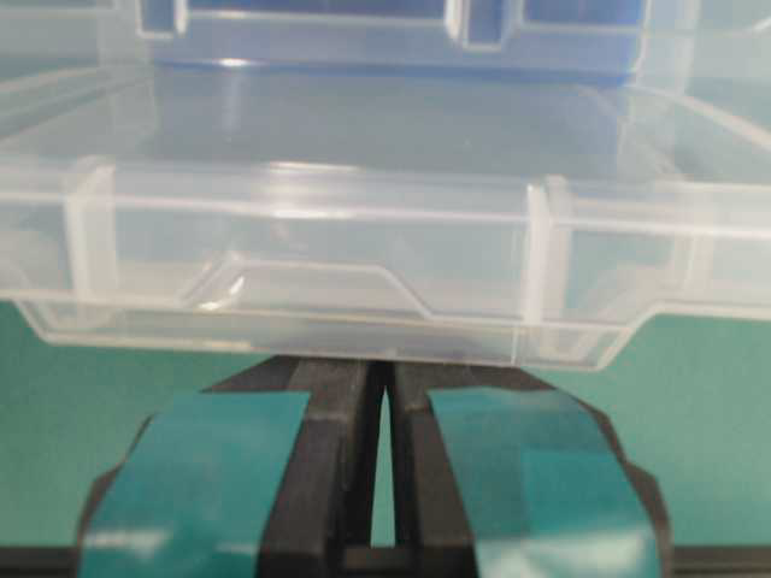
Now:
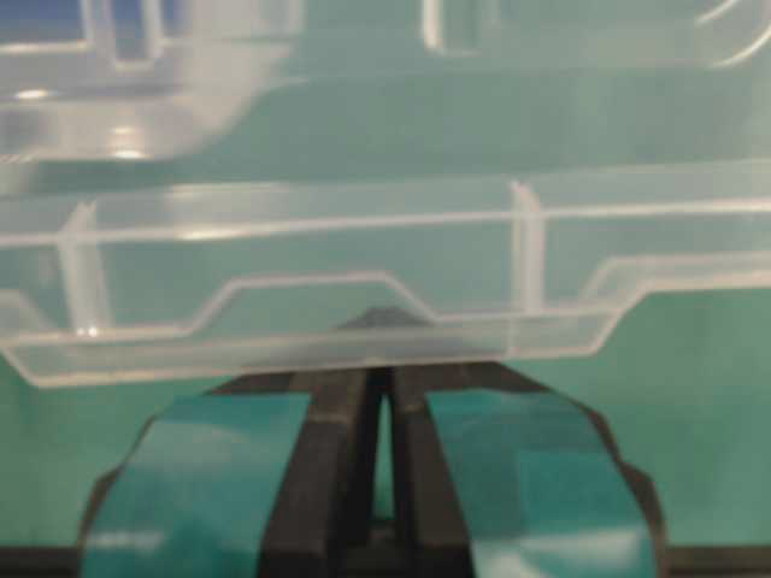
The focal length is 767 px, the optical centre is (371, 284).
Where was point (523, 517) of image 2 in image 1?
on the gripper
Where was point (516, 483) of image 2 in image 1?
on the gripper
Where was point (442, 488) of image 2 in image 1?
on the gripper
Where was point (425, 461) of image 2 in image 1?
on the gripper
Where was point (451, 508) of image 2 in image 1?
on the gripper
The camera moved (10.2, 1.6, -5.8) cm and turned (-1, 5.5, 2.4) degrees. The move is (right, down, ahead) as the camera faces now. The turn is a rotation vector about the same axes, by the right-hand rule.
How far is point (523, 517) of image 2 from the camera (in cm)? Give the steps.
Match in image 1: it moves with the camera, so can't triangulate
Depth: about 6.8 cm
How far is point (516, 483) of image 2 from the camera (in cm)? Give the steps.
Match in image 1: it moves with the camera, so can't triangulate
Depth: about 7.3 cm
